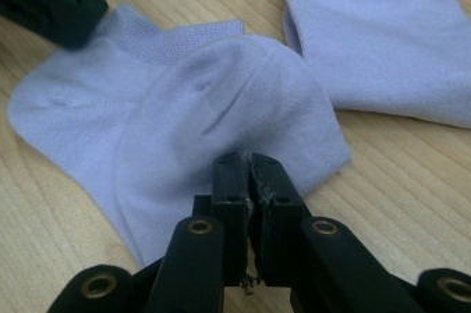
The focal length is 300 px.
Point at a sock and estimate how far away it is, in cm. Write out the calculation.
Pixel: (137, 106)
Opposite edges: (87, 191), (285, 47)
Size in the image = √((285 - 87)² + (191 - 47)²) = 245 px
True size ≈ 8.5 cm
Depth = focal length × true size / size in the image = 300 × 8.5 / 245 = 10.4 cm
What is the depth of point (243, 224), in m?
0.07
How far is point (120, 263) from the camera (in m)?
0.10
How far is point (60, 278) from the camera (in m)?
0.10
